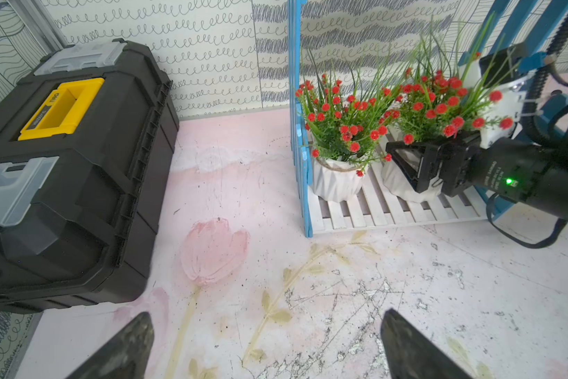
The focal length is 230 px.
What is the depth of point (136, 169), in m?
0.338
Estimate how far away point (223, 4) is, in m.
0.440
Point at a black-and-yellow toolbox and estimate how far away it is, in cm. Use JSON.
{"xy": [53, 178], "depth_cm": 23.5}
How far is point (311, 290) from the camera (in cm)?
32.3
